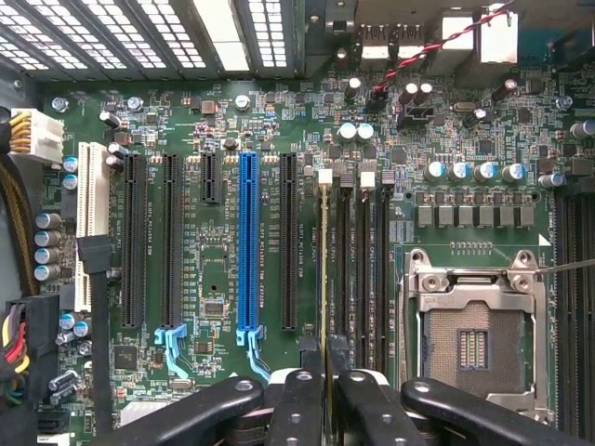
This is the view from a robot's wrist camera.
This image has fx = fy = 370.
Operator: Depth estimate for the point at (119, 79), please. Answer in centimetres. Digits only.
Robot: 19.7
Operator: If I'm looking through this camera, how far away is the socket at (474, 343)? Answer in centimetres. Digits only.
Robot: 18.8
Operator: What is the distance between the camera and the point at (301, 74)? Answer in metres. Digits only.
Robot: 0.194
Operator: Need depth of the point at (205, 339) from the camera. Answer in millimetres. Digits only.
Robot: 194
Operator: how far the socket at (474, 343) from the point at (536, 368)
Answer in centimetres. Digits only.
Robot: 3.5
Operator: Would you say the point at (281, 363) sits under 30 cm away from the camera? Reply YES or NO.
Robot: YES
